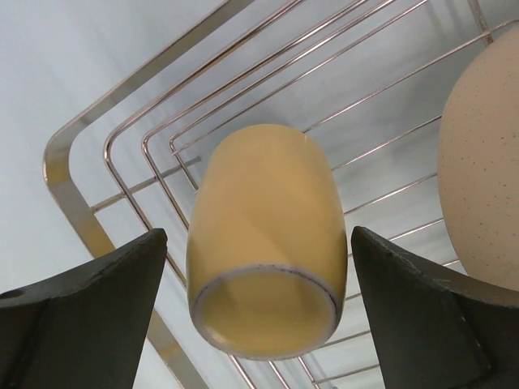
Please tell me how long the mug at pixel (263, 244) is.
112 millimeters

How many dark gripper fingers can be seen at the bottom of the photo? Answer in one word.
Two

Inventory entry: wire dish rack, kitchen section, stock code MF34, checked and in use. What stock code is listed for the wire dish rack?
The stock code listed for the wire dish rack is MF34.

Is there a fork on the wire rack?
No, none visible.

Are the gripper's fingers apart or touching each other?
The gripper's fingers are apart.

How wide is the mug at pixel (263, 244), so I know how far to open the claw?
64 millimeters

